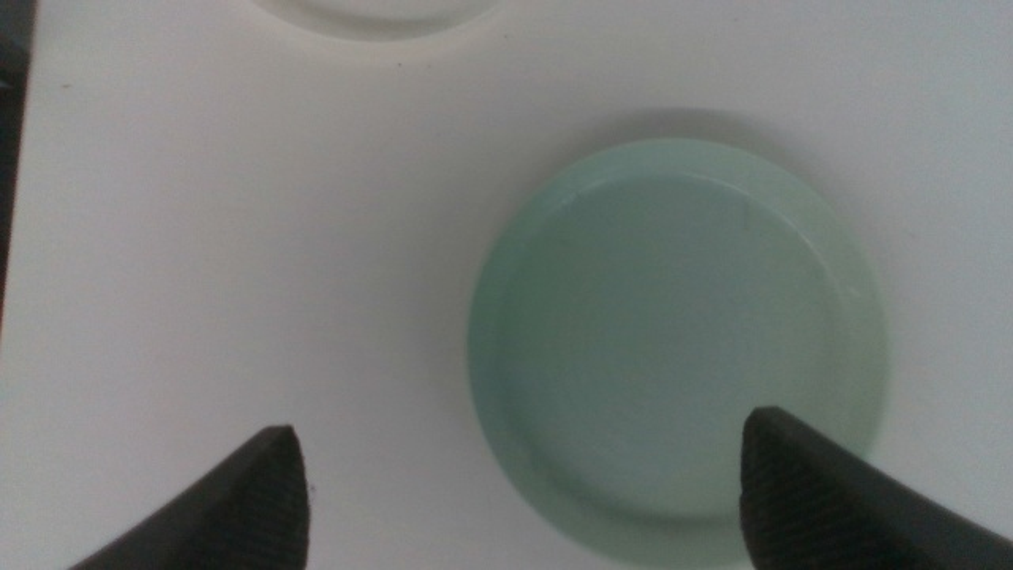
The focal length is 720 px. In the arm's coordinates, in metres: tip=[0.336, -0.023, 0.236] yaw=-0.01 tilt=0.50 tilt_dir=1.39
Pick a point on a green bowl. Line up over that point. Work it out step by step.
Green bowl: at (523, 431)
Spot straight below the gripper: (480, 416)
Error right in the image ≈ 0.019 m
Error up in the image ≈ -0.008 m
Image right, in the arm's axes = (cos(yaw), sin(yaw)) = (cos(-0.01), sin(-0.01)) = (1.000, -0.010)
Image up, in the arm's axes = (-sin(yaw), cos(yaw)) = (0.010, 1.000)
Move = error right × image right + error up × image up = 0.019 × (1.000, -0.010) + (-0.008) × (0.010, 1.000) = (0.019, -0.008) m
Goal = tip + move = (0.336, -0.023) + (0.019, -0.008) = (0.355, -0.031) m
Distance to move = √(0.019² + (-0.008)²) = 0.021 m
Lined up already (within 0.02 m)? 0.021 ≥ 0.02, so no
